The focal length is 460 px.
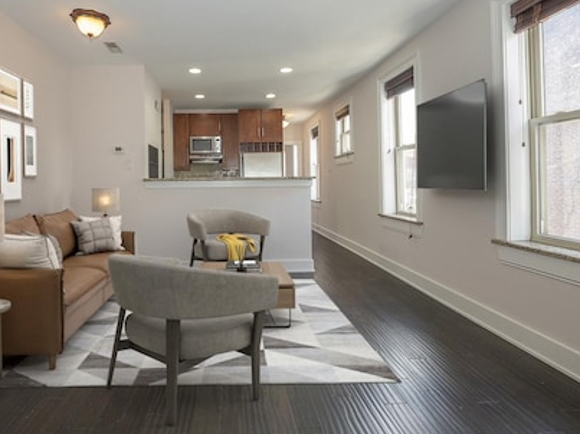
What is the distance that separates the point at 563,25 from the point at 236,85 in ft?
14.8

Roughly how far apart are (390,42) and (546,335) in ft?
10.8

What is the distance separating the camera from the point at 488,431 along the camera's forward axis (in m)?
2.31

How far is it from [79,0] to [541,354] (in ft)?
13.8

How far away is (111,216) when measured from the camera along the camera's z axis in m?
4.74

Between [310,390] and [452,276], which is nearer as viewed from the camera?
[310,390]

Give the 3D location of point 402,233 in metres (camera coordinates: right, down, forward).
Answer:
(1.26, 0.17, 5.51)

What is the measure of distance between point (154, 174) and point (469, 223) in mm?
4232

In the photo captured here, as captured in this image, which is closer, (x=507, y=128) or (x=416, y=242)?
(x=507, y=128)

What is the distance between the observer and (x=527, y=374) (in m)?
2.99

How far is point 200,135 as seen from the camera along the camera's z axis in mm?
8722

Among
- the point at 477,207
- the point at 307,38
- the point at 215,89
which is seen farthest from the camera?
the point at 215,89

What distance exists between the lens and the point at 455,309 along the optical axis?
430cm

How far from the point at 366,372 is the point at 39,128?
12.7 feet

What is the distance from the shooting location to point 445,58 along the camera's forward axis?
4.37 m

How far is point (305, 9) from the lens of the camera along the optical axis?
12.9ft

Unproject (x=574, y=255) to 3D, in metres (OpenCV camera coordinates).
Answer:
(1.65, 0.21, 2.97)

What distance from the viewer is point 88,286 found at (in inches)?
129

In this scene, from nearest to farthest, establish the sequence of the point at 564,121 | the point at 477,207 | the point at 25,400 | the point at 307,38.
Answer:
the point at 25,400 < the point at 564,121 < the point at 477,207 < the point at 307,38

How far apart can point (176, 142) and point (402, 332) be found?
6324 millimetres

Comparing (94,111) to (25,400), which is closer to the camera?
(25,400)

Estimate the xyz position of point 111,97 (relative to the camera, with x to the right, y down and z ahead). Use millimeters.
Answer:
(-2287, -1540, 5497)

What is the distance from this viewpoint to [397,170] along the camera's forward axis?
5.90 m
